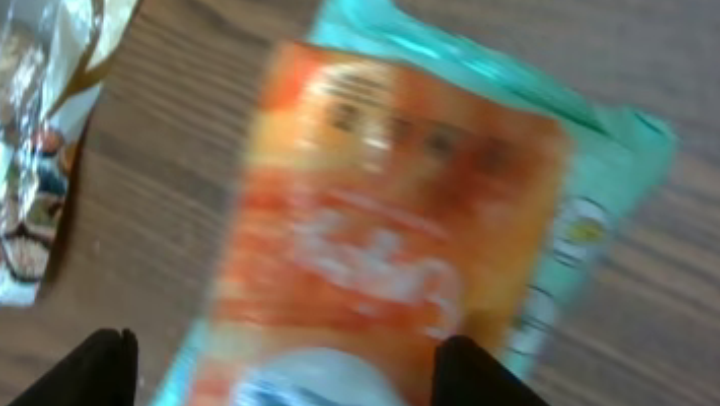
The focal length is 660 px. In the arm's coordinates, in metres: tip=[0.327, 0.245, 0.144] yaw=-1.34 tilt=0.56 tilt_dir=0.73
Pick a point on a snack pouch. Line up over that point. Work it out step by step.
Snack pouch: pixel (291, 402)
Going straight down, the gripper lands at: (322, 332)
Gap right in the picture ≈ -0.006 m
Gap up in the picture ≈ -0.013 m
Picture right, in the arm's axes = (cos(yaw), sin(yaw)) = (cos(-1.34), sin(-1.34)) = (0.229, -0.973)
Picture up, in the arm's axes = (-sin(yaw), cos(yaw)) = (0.973, 0.229)
Move = gap right × picture right + gap up × picture up = -0.006 × (0.229, -0.973) + (-0.013) × (0.973, 0.229) = (-0.014, 0.003) m
Target = tip + move = (0.327, 0.245) + (-0.014, 0.003) = (0.313, 0.248) m
Length of the move = √((-0.014)² + 0.003²) = 0.014 m
Lined up already (within 0.02 m)? 0.014 < 0.02, so yes
